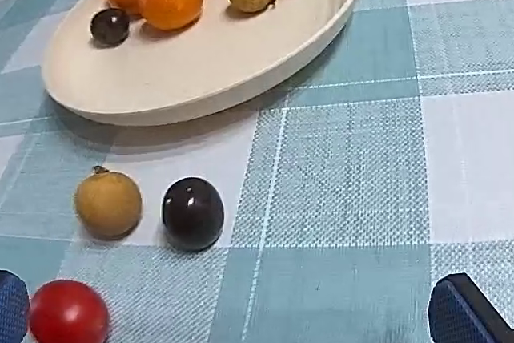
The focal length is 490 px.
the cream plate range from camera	0.278 m
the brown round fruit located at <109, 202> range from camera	0.200 m
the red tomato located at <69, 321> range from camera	0.163 m
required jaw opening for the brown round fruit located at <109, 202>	0.029 m
